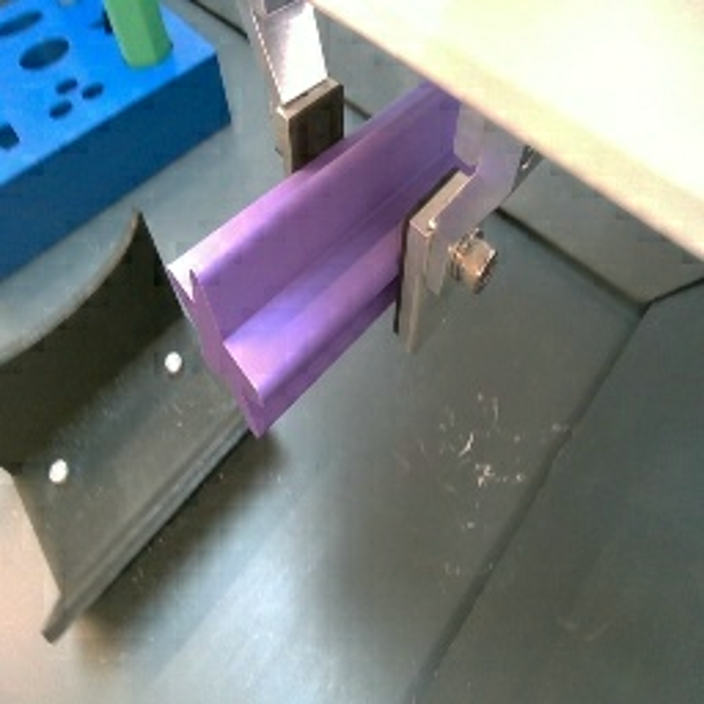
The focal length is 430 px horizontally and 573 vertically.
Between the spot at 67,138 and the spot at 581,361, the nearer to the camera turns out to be the spot at 581,361.
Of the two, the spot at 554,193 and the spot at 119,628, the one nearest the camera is the spot at 119,628.
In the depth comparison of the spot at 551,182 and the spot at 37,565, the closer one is the spot at 37,565.
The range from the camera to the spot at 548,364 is 26.1 cm.
